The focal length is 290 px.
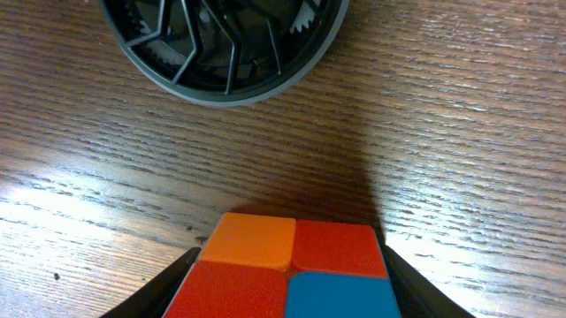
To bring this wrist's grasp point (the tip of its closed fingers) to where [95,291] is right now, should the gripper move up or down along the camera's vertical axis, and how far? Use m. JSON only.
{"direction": "down", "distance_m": 0.022}

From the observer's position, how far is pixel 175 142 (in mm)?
92

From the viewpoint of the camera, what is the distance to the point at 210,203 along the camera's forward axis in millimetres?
98

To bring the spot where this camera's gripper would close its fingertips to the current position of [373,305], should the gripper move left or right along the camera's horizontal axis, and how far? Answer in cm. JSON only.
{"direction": "right", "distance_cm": 2.1}

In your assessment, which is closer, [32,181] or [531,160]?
[531,160]

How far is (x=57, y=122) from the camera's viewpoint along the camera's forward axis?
95 mm

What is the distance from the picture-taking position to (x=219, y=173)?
0.094 meters

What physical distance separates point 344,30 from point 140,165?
0.251ft

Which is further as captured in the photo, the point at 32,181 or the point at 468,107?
the point at 32,181

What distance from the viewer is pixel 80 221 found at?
108mm

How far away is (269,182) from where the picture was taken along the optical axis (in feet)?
0.303

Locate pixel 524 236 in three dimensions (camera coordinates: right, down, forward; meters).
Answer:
(0.076, 0.024, 0.088)

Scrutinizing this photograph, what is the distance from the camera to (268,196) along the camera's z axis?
0.309 ft

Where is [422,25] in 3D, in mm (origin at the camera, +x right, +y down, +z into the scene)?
(36, -34, 72)

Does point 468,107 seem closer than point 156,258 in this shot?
Yes

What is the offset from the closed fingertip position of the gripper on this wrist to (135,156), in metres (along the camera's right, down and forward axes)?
(-0.048, -0.035, 0.000)

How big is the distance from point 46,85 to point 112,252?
0.064 m

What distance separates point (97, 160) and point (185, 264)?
51mm

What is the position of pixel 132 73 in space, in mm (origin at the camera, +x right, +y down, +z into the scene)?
(-45, -25, 86)

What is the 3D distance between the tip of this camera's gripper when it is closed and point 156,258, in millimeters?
50

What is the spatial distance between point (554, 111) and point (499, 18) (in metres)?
0.029

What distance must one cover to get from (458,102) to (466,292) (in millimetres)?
67

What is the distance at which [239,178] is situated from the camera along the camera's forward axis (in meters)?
0.093

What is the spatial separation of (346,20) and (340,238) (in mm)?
60

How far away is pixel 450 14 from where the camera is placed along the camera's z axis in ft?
0.232
